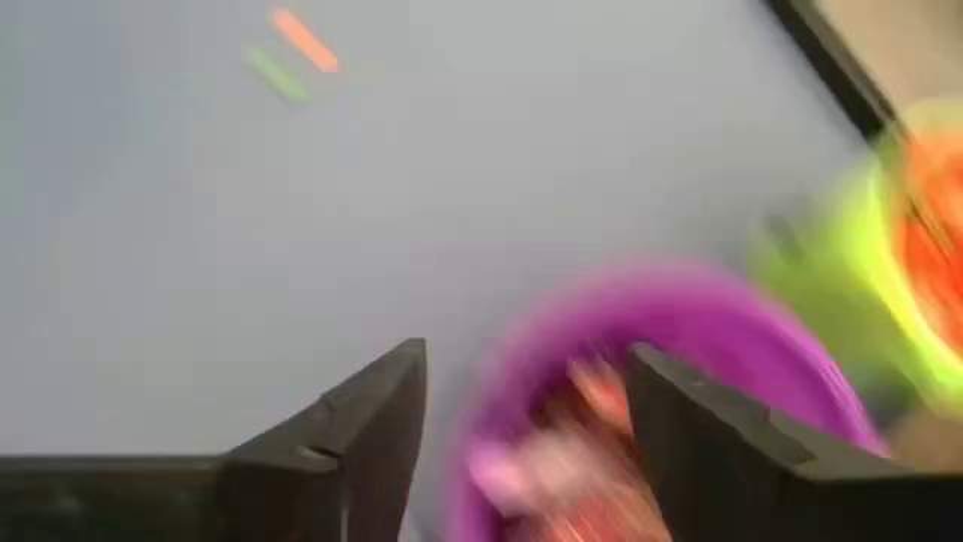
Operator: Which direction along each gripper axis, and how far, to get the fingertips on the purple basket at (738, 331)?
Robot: It's 96 millimeters to the right, 39 millimeters down and 87 millimeters forward in the gripper's frame.
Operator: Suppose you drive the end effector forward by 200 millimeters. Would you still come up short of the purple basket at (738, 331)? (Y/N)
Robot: N
